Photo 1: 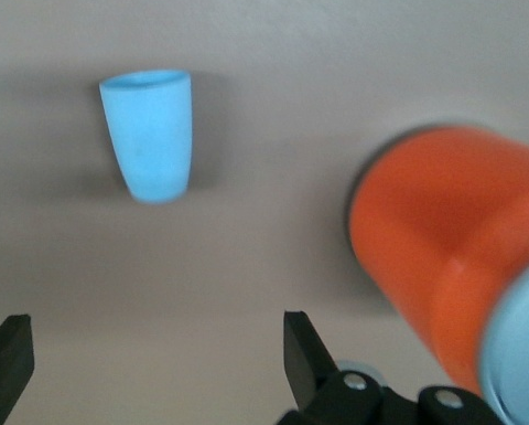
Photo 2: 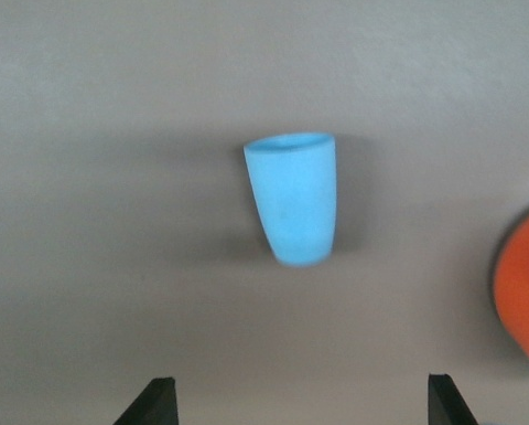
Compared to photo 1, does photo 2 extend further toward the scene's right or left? left
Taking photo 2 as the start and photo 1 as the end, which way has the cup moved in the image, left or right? left
